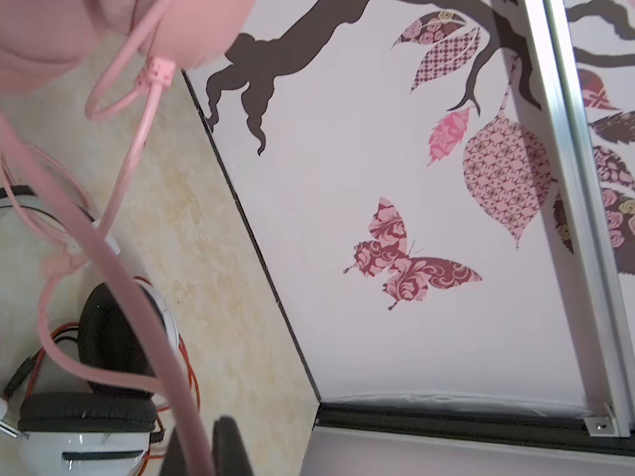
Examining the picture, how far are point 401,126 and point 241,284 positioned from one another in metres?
0.307

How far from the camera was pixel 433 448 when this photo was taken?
78.2 centimetres

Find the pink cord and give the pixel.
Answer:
(192, 449)

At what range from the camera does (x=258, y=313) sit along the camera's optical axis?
2.174 feet

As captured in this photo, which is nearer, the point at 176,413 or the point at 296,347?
the point at 176,413

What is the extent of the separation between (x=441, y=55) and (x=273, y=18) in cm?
21.9

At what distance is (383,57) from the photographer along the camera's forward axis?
56.9 centimetres

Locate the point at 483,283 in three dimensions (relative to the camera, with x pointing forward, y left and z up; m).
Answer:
(0.698, -0.225, -0.057)

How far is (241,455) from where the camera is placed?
8.2 cm

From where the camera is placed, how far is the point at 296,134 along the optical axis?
64.3 centimetres

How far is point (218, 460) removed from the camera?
0.081 metres

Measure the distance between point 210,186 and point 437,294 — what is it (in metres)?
0.385

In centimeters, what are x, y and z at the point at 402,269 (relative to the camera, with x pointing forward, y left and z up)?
(71.7, -12.1, -4.2)

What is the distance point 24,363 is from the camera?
29.5cm

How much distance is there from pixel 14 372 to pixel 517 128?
600 millimetres

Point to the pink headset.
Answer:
[12,24]

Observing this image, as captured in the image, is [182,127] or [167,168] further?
[182,127]

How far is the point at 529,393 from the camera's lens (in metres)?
0.768

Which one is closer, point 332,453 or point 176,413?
point 176,413
